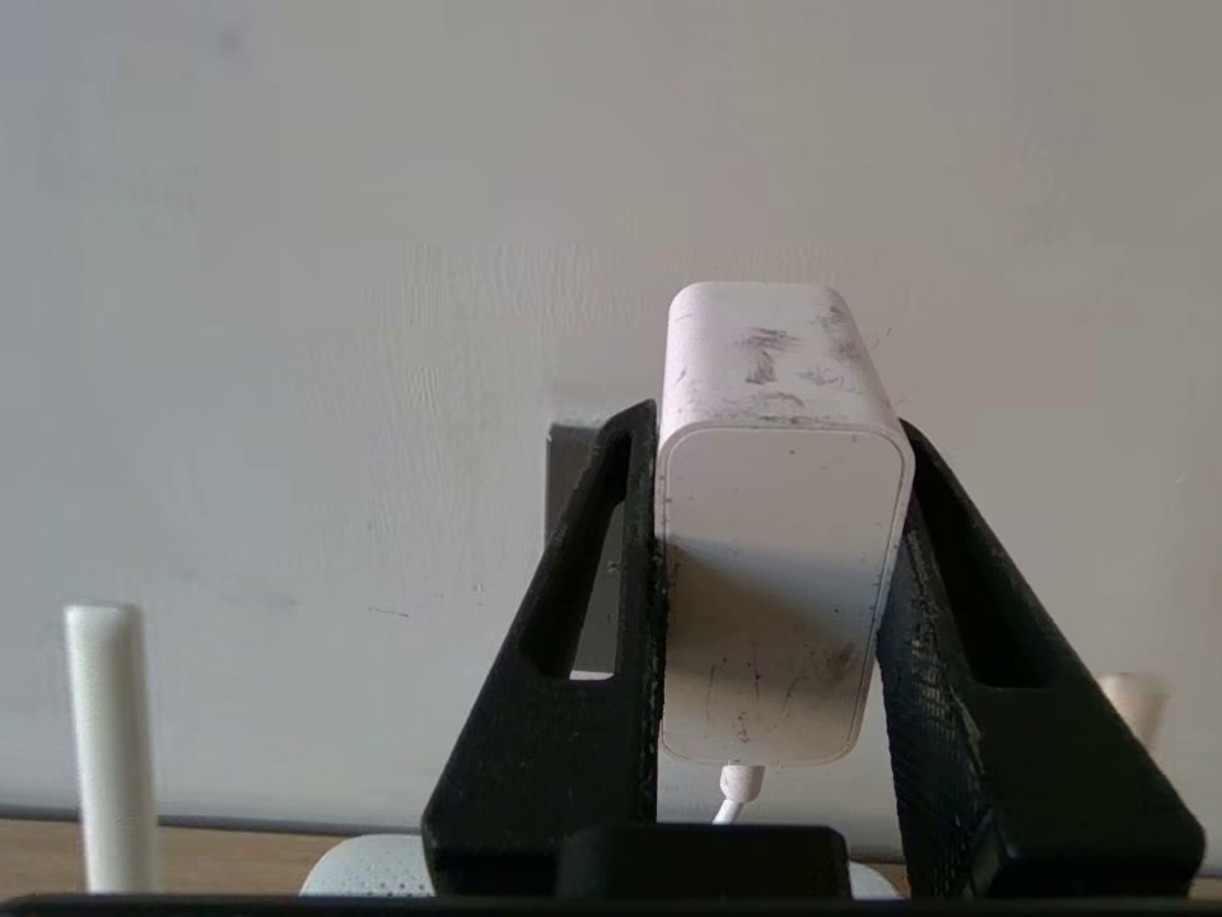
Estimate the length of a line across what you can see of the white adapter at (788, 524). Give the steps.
Actual span ≈ 2.8 cm
Endpoints: (656, 517), (900, 531)
Span in the image = √((900 − 656)² + (531 − 517)²) = 244 px
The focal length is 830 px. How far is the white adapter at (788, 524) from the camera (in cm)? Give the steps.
Depth = focal length × actual span / span in the image = 830 × 2.8 / 244 = 9.5 cm
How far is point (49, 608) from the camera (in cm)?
25.6
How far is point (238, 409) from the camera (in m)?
0.23
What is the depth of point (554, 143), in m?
0.20
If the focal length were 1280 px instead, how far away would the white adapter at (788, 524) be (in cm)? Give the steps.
Depth = focal length × actual span / span in the image = 1280 × 2.8 / 244 = 14.7 cm
